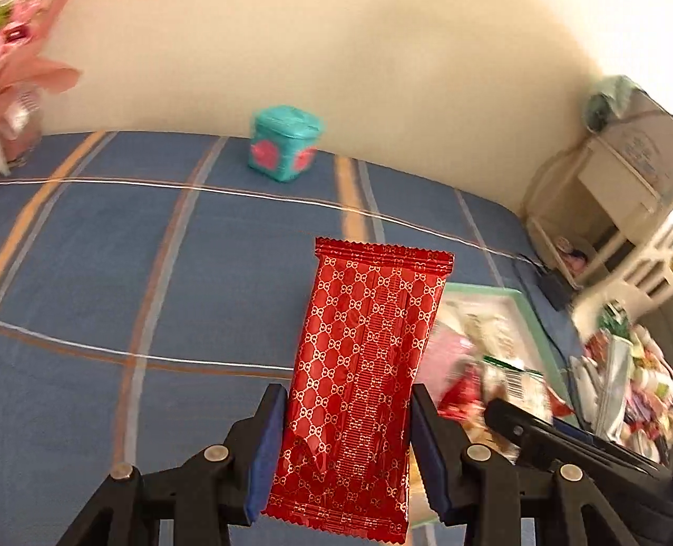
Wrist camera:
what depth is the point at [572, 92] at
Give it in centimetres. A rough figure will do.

Its depth is about 46 centimetres.

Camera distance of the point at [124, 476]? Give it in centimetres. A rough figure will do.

The depth is 5 centimetres.

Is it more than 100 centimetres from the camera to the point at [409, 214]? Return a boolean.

false

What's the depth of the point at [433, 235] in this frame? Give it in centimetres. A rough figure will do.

Depth: 46 centimetres.

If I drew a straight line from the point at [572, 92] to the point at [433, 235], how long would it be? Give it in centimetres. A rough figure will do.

Best guess: 47 centimetres.

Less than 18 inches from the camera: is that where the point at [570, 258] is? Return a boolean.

false

